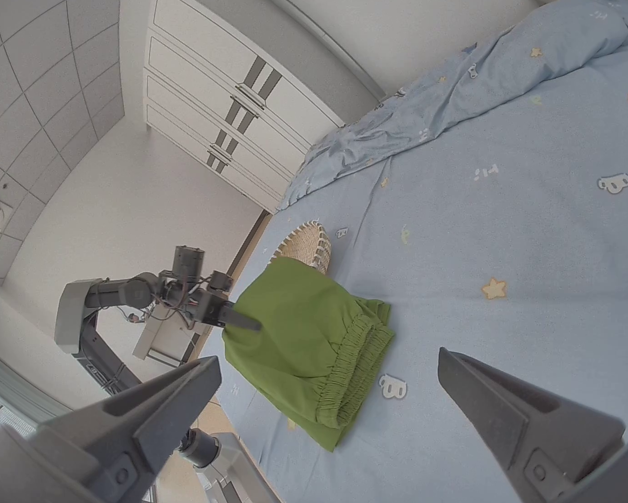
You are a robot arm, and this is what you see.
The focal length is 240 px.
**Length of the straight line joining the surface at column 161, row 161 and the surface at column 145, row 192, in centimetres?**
It comes to 54.6 centimetres.

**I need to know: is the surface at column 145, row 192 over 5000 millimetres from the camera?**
no

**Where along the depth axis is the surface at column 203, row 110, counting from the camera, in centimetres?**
Roughly 160.7 centimetres from the viewpoint.

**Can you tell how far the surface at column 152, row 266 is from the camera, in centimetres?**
The camera is 294.6 centimetres from the surface at column 152, row 266.

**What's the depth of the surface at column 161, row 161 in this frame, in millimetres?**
Depth: 3123 millimetres.

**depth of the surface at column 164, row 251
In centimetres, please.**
The camera is 306.4 centimetres from the surface at column 164, row 251.

